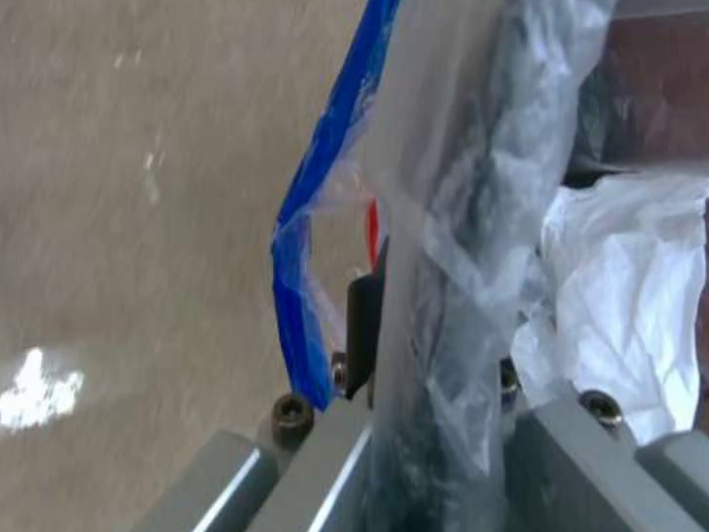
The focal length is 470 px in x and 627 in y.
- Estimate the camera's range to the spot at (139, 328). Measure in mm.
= 414
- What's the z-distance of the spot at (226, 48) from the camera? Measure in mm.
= 429
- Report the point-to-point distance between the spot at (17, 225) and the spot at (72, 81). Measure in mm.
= 100
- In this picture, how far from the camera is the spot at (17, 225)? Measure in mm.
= 392
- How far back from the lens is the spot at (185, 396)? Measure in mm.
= 424
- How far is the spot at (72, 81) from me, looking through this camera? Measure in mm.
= 402
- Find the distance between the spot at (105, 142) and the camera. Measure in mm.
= 408
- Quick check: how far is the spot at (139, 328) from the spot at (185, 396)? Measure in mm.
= 60
